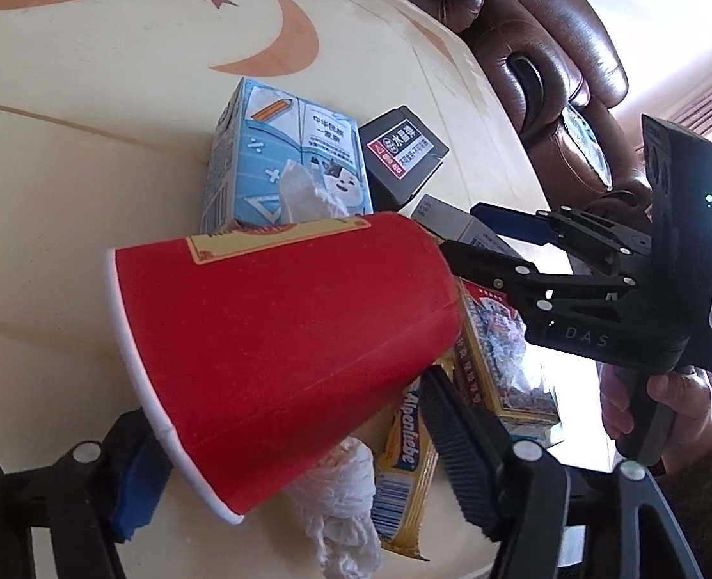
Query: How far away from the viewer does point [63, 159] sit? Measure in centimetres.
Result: 12.9 centimetres.
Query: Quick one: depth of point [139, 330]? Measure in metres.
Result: 0.068 metres.
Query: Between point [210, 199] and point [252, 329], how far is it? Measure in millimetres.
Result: 92 millimetres.
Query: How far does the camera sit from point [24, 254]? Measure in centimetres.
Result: 10.8 centimetres.
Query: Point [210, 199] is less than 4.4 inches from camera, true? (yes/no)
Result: No.
